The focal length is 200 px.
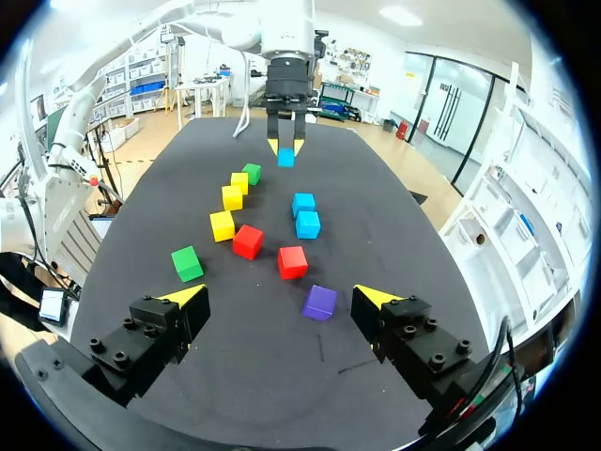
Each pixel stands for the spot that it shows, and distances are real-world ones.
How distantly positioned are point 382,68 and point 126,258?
5419 mm

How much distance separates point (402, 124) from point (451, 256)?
4608 mm

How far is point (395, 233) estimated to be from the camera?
1.121 feet

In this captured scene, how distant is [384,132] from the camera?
12.711 feet

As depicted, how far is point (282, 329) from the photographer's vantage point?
200 millimetres

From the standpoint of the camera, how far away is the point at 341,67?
3.438m

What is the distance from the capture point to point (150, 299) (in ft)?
0.219

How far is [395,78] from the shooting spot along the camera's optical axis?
3.425 m

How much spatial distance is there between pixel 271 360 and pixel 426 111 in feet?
15.949

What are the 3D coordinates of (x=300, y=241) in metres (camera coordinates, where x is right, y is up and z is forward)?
(0.018, -0.033, 0.300)

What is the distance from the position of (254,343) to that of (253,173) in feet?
0.947

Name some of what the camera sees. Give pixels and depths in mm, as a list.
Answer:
- purple cube [318, 301]: 201 mm

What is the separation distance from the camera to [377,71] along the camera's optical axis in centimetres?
340.3

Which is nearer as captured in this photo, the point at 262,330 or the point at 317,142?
the point at 262,330

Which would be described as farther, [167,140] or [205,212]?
[167,140]

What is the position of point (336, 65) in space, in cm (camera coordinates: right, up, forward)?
(110.8, 350.1, 341.4)

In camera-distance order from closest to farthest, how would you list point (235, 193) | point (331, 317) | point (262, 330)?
point (262, 330) → point (331, 317) → point (235, 193)

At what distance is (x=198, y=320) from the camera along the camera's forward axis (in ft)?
0.286
